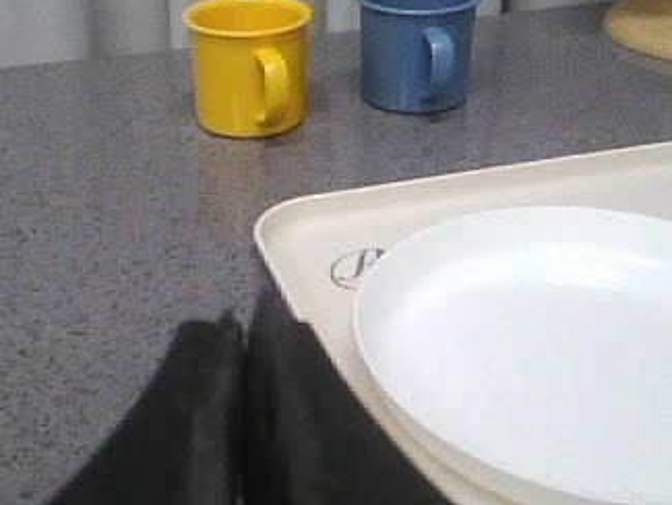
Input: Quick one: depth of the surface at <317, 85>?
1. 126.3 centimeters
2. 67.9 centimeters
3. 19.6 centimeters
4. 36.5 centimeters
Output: 2. 67.9 centimeters
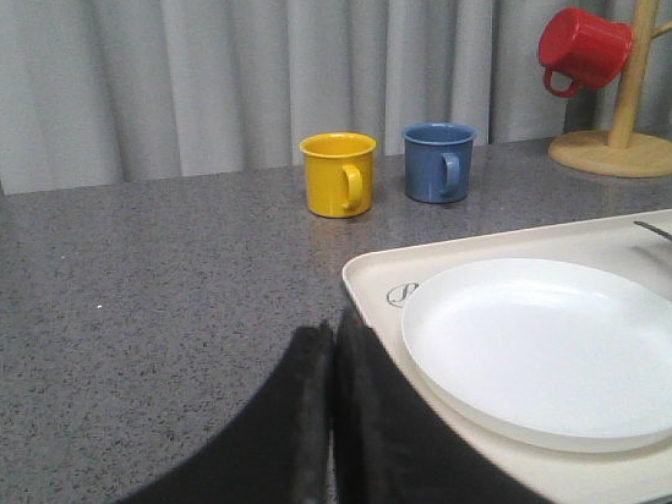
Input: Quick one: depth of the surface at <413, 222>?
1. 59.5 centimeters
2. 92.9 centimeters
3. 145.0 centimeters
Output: 1. 59.5 centimeters
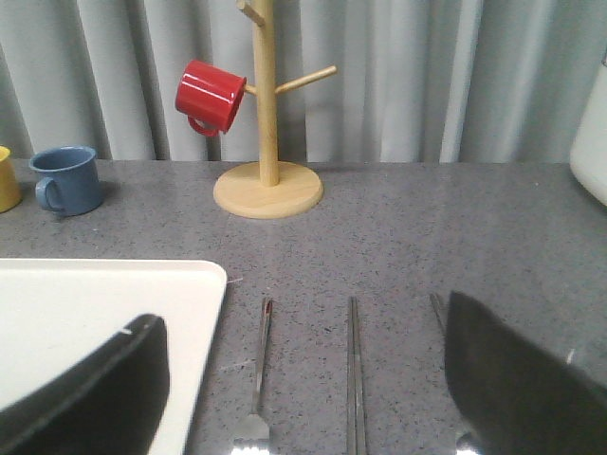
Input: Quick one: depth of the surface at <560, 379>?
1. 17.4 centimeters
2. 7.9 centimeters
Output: 2. 7.9 centimeters
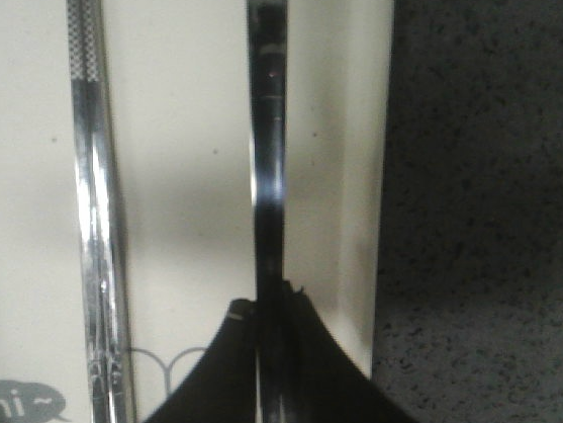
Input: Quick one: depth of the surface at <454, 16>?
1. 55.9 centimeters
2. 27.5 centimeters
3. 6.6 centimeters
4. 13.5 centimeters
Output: 4. 13.5 centimeters
